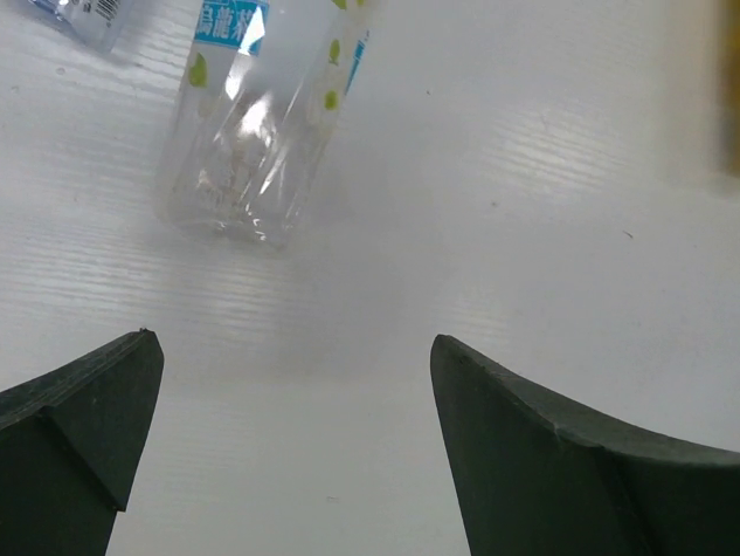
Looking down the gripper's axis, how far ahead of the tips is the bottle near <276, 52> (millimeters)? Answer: 89 mm
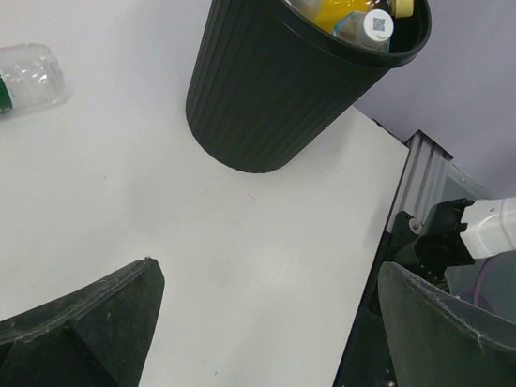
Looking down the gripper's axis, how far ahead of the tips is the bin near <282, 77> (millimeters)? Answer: 294 mm
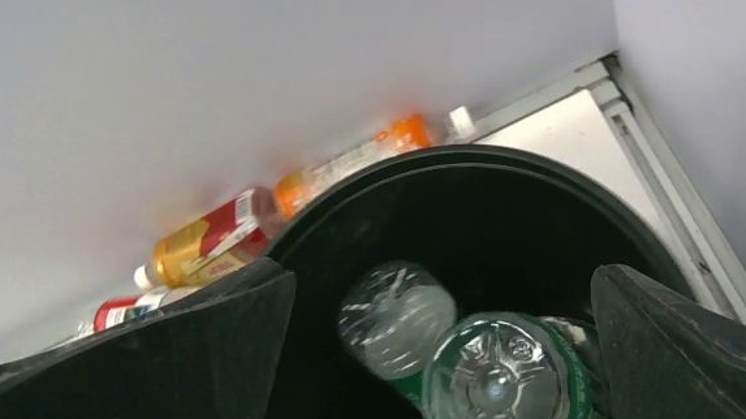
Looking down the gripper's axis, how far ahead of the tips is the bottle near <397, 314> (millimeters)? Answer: 72 mm
